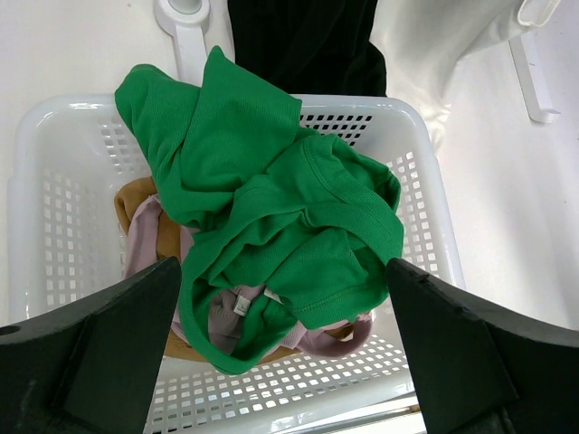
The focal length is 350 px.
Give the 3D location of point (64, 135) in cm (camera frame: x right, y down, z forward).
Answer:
(-17.6, -6.6, 27.1)

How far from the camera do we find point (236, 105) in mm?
264

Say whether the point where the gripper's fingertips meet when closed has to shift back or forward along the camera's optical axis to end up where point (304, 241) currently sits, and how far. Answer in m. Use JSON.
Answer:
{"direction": "forward", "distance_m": 0.126}

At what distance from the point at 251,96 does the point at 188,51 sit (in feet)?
0.57

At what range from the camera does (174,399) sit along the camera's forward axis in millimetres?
279

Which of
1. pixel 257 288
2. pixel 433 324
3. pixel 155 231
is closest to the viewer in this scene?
pixel 433 324

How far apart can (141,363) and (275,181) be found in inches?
8.06

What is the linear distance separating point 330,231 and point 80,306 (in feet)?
0.67

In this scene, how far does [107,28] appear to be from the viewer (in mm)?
384

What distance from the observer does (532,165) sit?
53.0cm

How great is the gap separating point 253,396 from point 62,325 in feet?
0.78

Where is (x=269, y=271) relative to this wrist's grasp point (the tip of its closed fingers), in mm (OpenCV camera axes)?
(-14, 19, 117)

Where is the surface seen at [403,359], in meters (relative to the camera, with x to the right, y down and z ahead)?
(0.102, 0.127, 0.320)

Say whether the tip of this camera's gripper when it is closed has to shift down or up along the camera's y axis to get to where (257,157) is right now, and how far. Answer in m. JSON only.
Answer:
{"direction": "up", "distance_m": 0.071}

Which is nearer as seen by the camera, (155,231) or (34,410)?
(34,410)

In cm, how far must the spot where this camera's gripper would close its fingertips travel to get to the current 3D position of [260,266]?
11.8

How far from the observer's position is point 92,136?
0.948 feet

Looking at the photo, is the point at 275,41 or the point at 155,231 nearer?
the point at 155,231

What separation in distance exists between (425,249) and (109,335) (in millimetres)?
297

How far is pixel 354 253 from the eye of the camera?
27.9cm

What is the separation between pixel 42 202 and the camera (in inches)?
9.82

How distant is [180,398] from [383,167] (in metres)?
0.26

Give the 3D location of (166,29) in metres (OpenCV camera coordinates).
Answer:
(-0.143, -0.219, 0.400)

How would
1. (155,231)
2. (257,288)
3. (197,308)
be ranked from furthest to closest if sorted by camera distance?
1. (155,231)
2. (257,288)
3. (197,308)

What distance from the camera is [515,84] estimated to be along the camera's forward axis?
1.811 ft

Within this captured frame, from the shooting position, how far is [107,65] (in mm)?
377

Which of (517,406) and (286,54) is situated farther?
(286,54)
